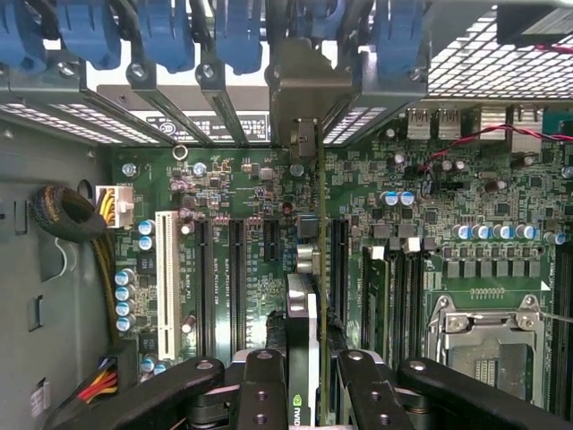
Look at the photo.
### Give the depth of the spot at (26, 133) relative to the camera. Answer in a sentence.
The camera is 14.6 cm from the spot at (26, 133).

### How much distance lies between the spot at (475, 312) and the motherboard near (421, 205), point to point? Tell me briefly.
roughly 7.6 cm

### I need to know which is nearer the camera, the spot at (276, 57) or the motherboard near (421, 205). Answer in a sentence.
That's the spot at (276, 57).

### How far is the spot at (478, 117) from where the picture was taken? Answer in a sentence.
The camera is 18.9 cm from the spot at (478, 117).

### The spot at (235, 185) is how far from the camera? Answer in a sentence.
I'd estimate 21.3 cm.

### Please tell me the depth of the spot at (156, 111) as seen from the camera. Tell me briefly.
Maybe 13.4 cm.

### distance camera the spot at (423, 330)
Answer in a sentence.
The depth is 21.9 cm.

